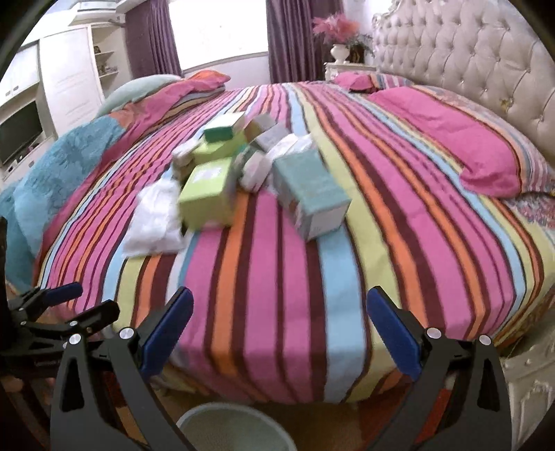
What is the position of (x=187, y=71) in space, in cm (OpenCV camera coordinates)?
(-125.6, -210.5, 206.4)

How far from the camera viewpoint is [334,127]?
1.473ft

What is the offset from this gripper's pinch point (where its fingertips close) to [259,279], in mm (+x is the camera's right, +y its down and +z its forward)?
(-21, 10, 60)

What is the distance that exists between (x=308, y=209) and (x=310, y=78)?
2754 millimetres

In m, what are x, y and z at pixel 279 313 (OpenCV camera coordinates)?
(-0.002, 0.071, 0.168)

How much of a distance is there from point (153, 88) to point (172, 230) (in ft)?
3.032

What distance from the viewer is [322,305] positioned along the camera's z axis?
0.169 m

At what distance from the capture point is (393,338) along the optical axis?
7.5cm

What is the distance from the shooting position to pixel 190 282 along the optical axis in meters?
0.193

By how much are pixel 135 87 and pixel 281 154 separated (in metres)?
0.939

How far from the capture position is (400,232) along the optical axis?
0.208 metres

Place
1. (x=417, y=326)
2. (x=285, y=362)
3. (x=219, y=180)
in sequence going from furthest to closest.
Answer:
(x=219, y=180)
(x=285, y=362)
(x=417, y=326)

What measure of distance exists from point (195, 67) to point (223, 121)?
2821 mm

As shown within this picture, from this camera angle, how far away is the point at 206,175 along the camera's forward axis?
0.802 ft

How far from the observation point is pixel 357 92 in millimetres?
819

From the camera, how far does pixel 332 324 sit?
0.158 metres

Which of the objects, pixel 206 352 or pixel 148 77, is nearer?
pixel 206 352

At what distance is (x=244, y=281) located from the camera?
189 millimetres

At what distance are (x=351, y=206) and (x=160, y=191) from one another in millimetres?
239

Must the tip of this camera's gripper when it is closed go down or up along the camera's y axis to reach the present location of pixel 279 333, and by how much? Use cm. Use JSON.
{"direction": "down", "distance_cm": 4.9}

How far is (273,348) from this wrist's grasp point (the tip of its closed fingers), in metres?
0.064

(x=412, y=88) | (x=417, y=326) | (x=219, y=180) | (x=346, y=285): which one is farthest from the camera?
(x=412, y=88)

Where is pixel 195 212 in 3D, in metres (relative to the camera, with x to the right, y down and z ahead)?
(-0.097, -0.018, 0.224)

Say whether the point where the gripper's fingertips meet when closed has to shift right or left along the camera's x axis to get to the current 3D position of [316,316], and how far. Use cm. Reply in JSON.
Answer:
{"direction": "right", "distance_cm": 2.8}

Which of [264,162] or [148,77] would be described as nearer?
[264,162]

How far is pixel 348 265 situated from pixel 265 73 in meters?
2.841
